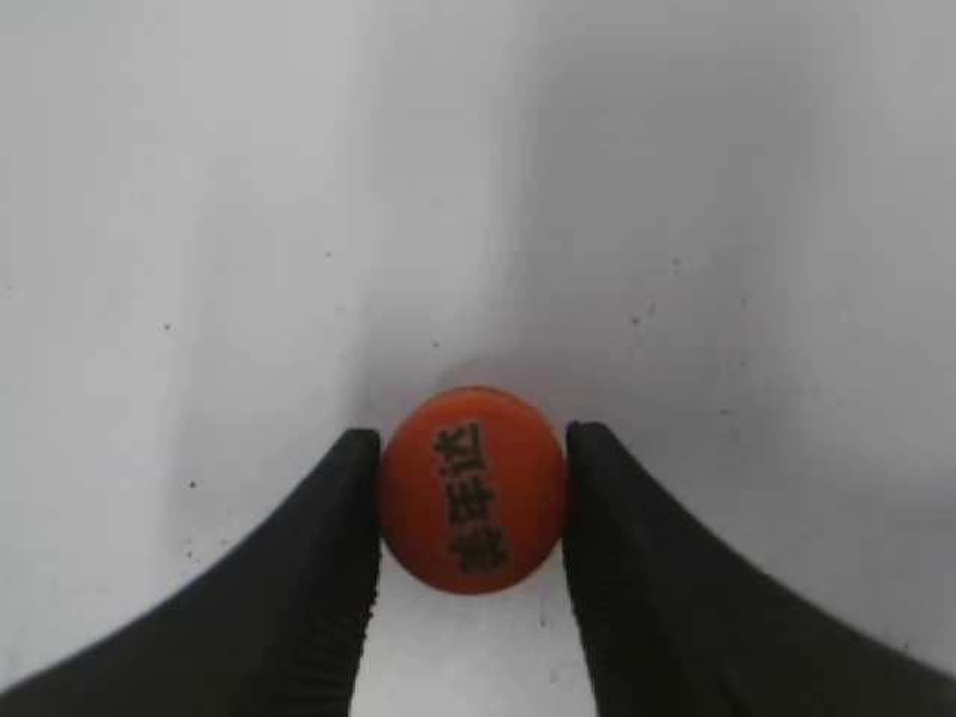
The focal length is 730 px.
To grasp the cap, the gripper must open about 27 mm.
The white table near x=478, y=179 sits 124 mm from the camera.
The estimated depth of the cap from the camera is 101 mm.
